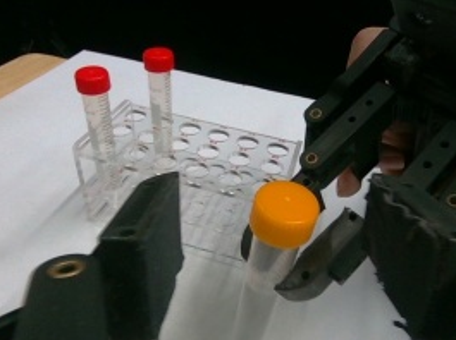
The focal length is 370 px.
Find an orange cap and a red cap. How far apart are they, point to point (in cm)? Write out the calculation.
Orange cap: pixel (286, 208), depth ≈ 11.5 cm
Red cap: pixel (90, 74), depth ≈ 23.2 cm
Difference in the image plane ≈ 13.2 cm
Depth difference = 23.2 − 11.5 = 11.7 cm
Straight-line distance = √(difference in the image plane² + depth difference²) = √(13.2² + 11.7²) = 17.6 cm
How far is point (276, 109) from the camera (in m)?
0.476
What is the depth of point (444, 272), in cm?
6.6
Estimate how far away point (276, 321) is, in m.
0.255
